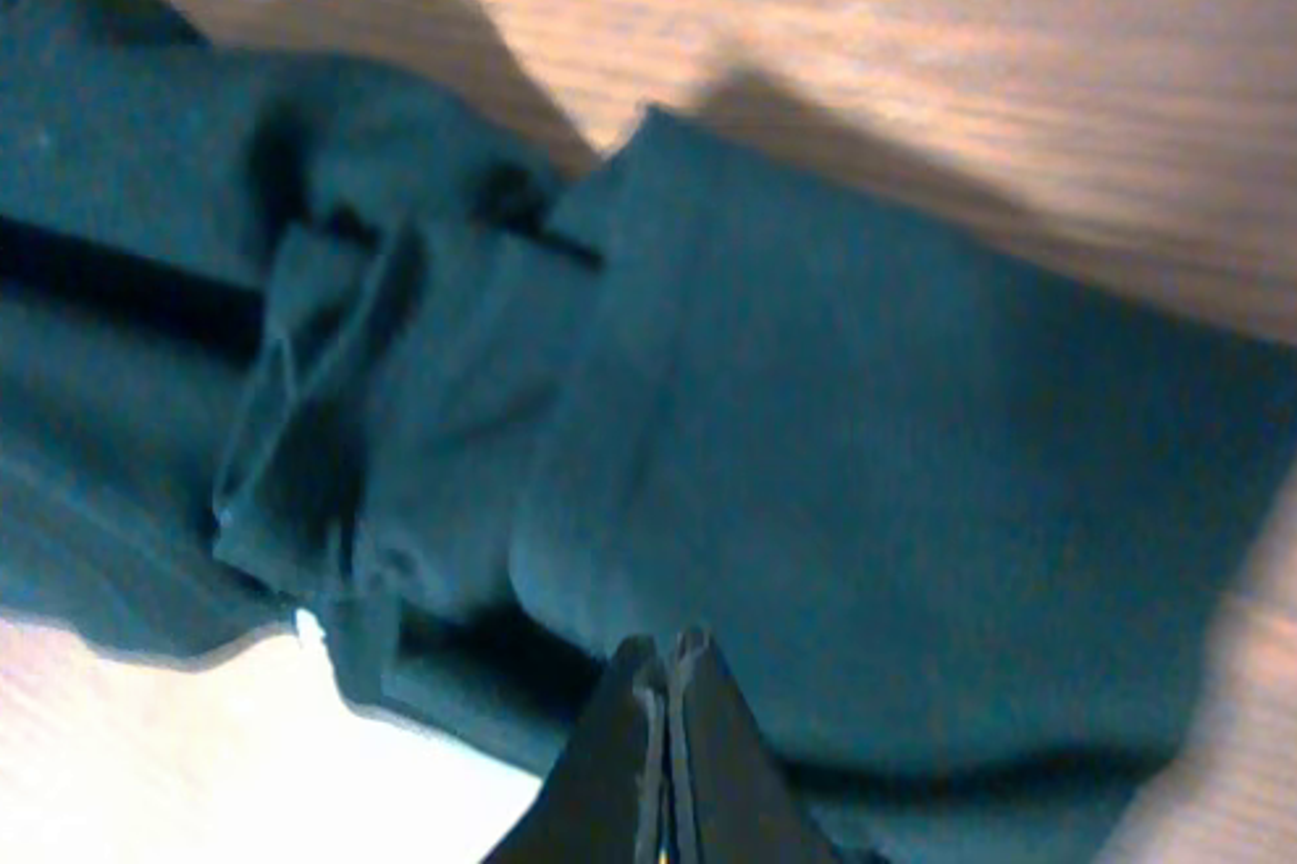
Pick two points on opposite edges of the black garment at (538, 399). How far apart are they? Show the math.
Real span ≈ 15.2 cm
Endpoints: (444, 725), (607, 162)
Apparent span = √((607 - 444)² + (725 - 162)²) = 586 px
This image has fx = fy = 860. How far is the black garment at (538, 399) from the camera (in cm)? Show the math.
Distance = focal length × real span / apparent span = 860 × 15.2 / 586 = 22.3 cm
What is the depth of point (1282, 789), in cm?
17.5
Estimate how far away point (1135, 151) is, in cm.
18.5
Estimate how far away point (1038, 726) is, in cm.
18.0
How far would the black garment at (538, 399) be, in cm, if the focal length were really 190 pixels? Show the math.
Distance = focal length × real span / apparent span = 190 × 15.2 / 586 = 4.9 cm
